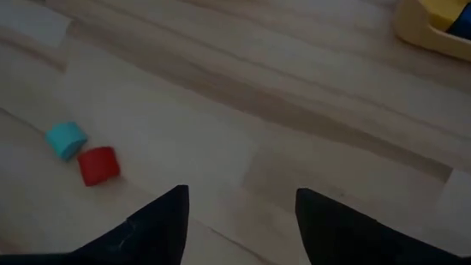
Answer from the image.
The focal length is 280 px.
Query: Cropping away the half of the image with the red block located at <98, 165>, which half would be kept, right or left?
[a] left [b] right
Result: [b]
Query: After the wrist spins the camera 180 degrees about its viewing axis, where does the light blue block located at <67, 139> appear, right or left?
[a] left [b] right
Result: [b]
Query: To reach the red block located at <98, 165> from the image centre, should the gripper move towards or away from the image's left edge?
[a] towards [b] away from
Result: [a]
